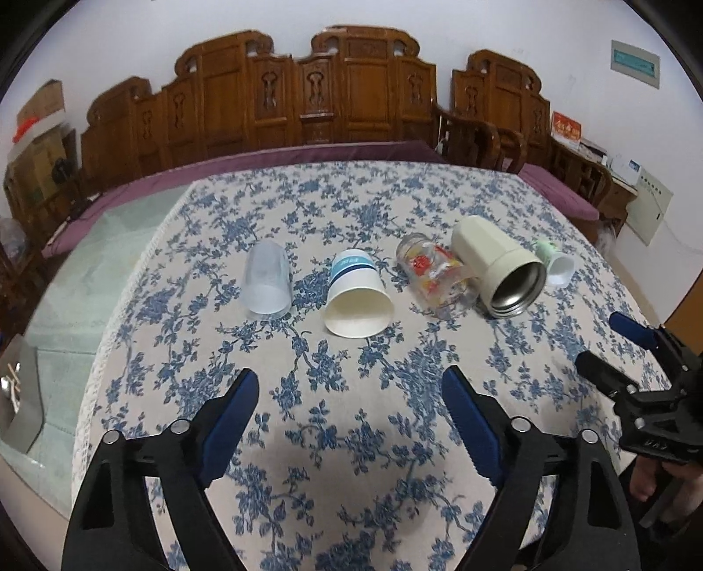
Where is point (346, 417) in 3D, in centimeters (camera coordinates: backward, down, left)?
(-23.2, 10.9, 0.4)

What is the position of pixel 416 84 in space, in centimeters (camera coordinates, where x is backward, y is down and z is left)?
(-99.5, -105.6, -32.2)

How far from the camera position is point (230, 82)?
35.09 inches

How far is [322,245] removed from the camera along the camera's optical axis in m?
0.40

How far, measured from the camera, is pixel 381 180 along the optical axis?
22.40 inches

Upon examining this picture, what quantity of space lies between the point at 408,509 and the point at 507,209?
0.60 m

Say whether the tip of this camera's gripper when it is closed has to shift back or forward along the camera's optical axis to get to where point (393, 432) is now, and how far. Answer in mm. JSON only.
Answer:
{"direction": "forward", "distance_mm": 89}

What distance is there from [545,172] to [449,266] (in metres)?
1.45

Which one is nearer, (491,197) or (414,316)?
(414,316)

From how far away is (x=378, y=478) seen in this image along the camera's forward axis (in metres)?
0.19

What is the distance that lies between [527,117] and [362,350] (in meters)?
1.71

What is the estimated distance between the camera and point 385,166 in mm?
635

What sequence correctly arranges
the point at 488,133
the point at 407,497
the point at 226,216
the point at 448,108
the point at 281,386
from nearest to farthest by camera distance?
the point at 407,497 → the point at 281,386 → the point at 226,216 → the point at 488,133 → the point at 448,108

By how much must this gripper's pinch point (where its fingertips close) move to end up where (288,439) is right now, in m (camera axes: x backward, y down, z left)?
(-0.083, 0.091, 0.055)

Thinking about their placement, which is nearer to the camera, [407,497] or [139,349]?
[407,497]

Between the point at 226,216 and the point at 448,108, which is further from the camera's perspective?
the point at 448,108

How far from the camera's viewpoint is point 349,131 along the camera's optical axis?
44.05 inches

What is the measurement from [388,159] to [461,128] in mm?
338

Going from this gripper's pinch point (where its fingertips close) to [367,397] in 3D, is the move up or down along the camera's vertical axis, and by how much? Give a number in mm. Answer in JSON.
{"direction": "down", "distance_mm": 60}

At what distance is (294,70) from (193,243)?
1097mm

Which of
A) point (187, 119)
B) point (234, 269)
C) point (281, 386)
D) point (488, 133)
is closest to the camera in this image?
point (281, 386)

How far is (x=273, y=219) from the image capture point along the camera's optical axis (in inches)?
17.80

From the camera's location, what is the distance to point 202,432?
0.07m

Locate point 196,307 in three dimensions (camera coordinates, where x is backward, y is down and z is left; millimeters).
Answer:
(-312, 12, 202)

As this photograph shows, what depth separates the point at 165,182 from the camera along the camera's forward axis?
3.020 feet

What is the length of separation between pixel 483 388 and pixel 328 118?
127.9 centimetres

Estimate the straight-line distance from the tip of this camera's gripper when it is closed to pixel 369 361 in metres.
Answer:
0.15
